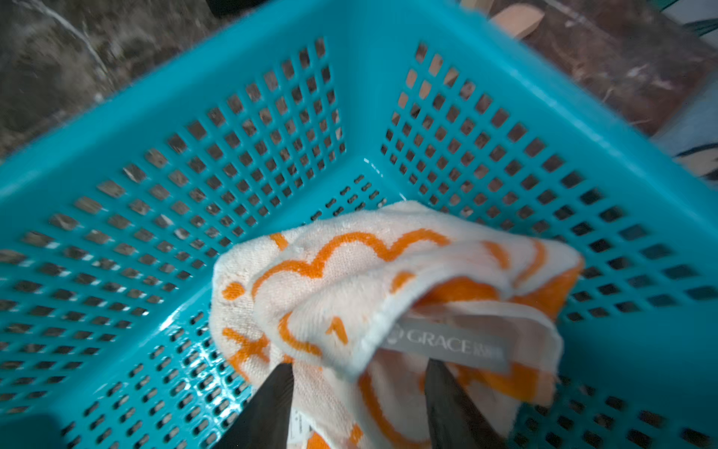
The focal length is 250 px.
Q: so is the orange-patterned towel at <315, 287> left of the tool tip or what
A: Yes.
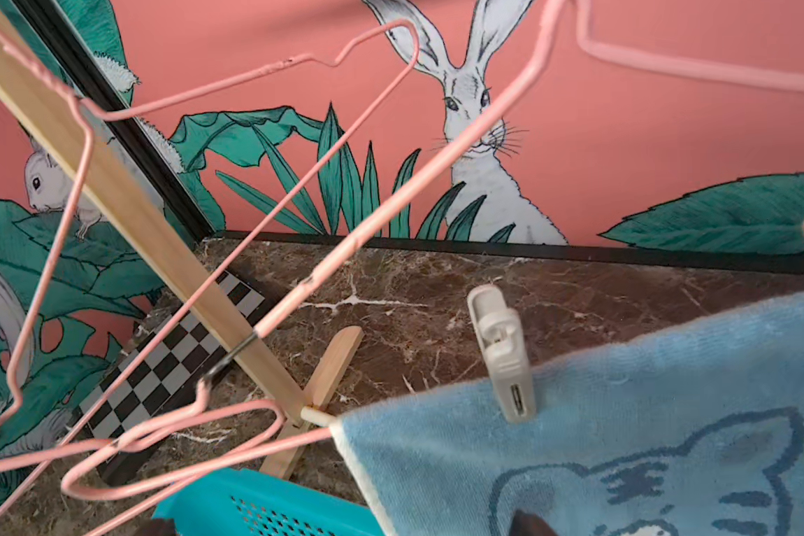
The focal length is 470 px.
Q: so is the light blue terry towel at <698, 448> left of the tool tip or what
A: No.
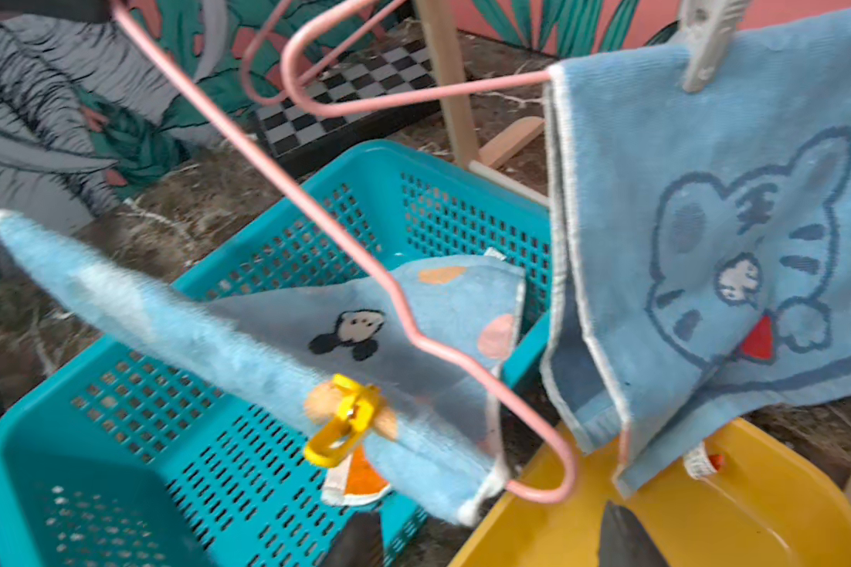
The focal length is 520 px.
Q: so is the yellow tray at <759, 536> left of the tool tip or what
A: No.
